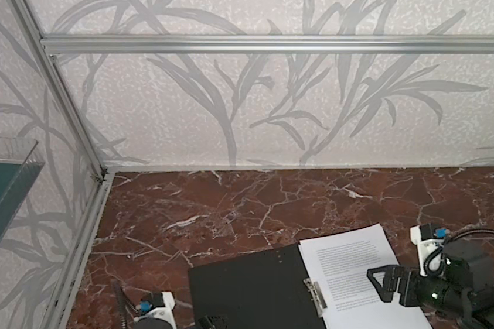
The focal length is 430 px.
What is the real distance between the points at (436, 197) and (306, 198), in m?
0.35
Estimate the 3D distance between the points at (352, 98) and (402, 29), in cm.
21.0
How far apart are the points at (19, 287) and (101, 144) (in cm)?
45.1
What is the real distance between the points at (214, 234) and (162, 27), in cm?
49.8
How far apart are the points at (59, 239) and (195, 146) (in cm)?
42.6
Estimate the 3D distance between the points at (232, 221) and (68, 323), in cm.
43.8
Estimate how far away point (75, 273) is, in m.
1.05
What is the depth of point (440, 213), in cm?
115.0
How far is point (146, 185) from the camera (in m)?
1.20
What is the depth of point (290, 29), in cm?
96.1
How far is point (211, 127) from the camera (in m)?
1.17
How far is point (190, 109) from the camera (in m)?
1.13
